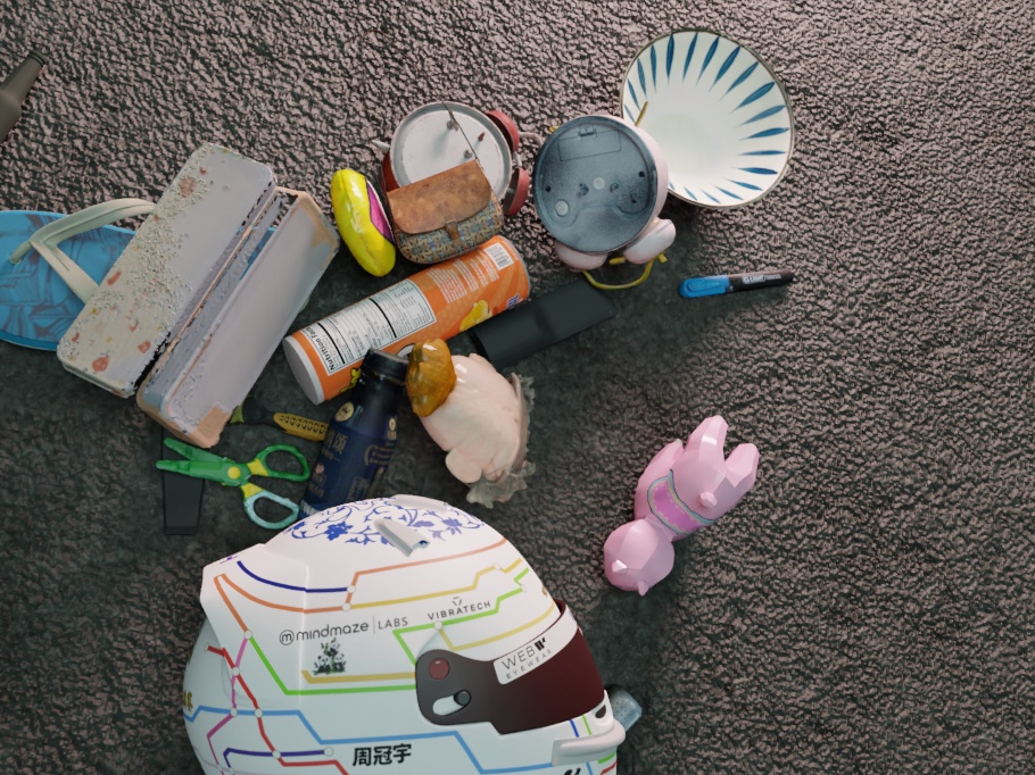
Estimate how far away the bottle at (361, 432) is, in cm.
84.4
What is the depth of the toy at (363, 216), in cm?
88.2
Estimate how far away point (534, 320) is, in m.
0.936
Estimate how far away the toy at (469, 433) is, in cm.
86.0
